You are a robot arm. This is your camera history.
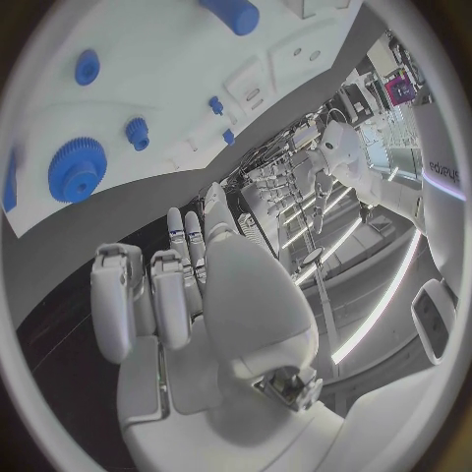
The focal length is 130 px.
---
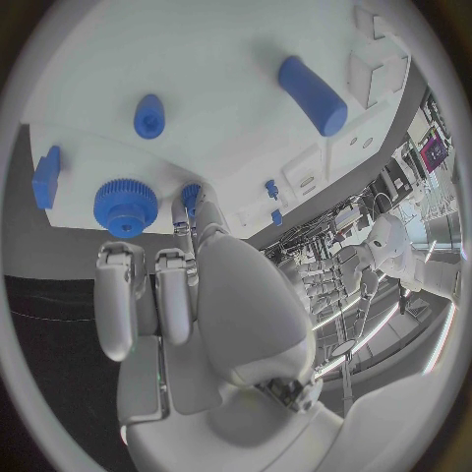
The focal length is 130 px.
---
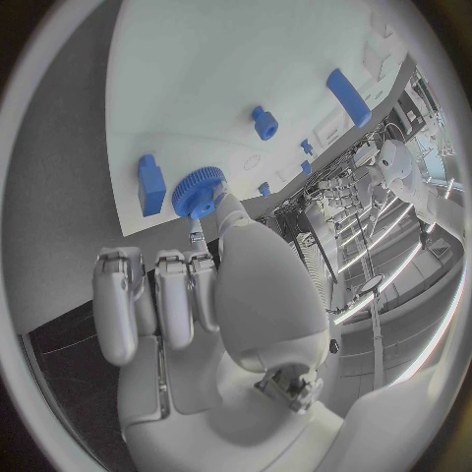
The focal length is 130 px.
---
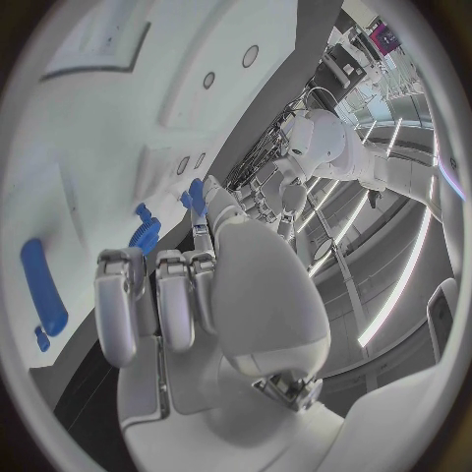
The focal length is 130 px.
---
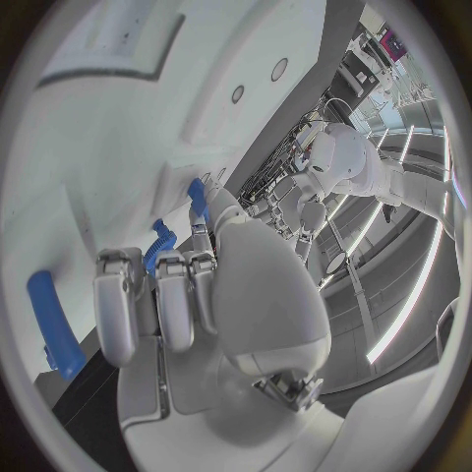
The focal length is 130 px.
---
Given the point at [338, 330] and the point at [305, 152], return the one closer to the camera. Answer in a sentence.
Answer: The nearer one is the point at [305, 152].
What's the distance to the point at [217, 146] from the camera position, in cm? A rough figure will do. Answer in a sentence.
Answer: I'd say 12cm.
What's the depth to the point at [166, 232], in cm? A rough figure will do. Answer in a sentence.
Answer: It's 14cm away.
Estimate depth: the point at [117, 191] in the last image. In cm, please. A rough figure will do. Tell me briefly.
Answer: Looks like 6cm.
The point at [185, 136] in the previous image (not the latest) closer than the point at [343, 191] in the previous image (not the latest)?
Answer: Yes.
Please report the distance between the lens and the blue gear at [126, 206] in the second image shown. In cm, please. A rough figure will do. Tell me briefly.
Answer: About 9cm.
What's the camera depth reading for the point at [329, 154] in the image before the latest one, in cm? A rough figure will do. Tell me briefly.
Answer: Close to 18cm.
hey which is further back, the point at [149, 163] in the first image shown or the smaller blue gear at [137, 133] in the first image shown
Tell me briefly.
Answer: the point at [149, 163] in the first image shown
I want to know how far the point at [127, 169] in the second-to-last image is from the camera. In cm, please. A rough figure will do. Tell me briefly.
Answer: Roughly 8cm from the viewpoint.
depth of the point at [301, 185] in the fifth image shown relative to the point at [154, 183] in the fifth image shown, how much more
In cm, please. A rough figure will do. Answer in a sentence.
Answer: The gap is 13cm.
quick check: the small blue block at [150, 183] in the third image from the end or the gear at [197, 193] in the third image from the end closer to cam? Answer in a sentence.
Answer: The small blue block is closer.
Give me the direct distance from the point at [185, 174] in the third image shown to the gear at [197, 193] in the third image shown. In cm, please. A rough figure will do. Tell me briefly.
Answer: Approximately 2cm.
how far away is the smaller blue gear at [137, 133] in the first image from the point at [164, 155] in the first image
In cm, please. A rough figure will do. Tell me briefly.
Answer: Close to 9cm.
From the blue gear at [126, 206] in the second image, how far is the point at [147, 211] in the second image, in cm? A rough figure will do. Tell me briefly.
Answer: Estimated: 2cm.
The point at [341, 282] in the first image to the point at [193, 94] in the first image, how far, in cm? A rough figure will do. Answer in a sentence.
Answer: That's roughly 365cm.
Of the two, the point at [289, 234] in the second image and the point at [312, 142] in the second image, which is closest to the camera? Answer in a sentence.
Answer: The point at [312, 142] in the second image is the nearer one.
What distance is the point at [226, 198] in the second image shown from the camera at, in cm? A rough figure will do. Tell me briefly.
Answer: About 16cm from the camera.
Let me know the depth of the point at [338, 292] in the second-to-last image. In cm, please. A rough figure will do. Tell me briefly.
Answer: Depth: 228cm.
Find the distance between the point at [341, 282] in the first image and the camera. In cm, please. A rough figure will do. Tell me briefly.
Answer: 241cm, roughly.
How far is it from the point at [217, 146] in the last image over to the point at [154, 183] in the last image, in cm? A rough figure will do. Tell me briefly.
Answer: 7cm
